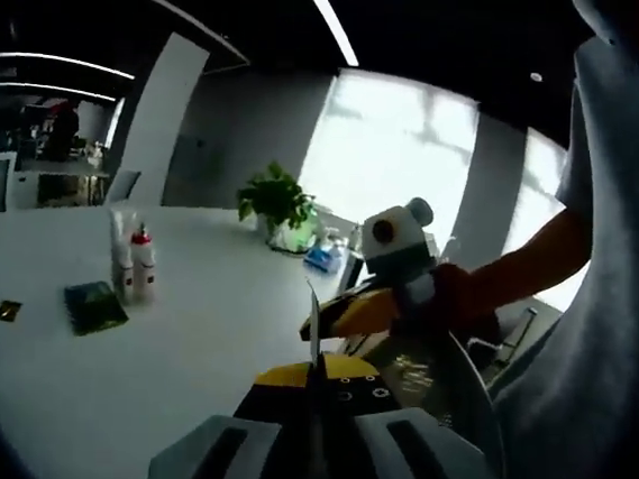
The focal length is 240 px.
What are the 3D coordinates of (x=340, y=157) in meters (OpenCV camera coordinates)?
(0.241, -0.924, 2.575)

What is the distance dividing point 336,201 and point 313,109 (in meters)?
1.16

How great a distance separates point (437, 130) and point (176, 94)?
10.143 feet

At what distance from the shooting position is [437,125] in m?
2.17

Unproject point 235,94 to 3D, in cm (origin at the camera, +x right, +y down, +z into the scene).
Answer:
(-119.7, -209.1, 281.7)

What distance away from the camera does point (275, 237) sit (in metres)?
1.12

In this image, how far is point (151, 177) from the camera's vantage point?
2373 mm

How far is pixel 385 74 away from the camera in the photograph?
2258 mm

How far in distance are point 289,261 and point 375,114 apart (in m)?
2.22

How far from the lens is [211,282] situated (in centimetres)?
57.7

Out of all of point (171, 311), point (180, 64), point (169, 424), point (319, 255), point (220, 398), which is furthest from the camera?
point (180, 64)

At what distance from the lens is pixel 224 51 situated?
236.4 cm

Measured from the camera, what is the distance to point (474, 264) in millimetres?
2109

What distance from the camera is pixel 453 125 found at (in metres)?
2.11

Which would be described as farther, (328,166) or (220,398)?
(328,166)

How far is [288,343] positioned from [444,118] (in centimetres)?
271.6

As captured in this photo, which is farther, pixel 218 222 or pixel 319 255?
pixel 218 222
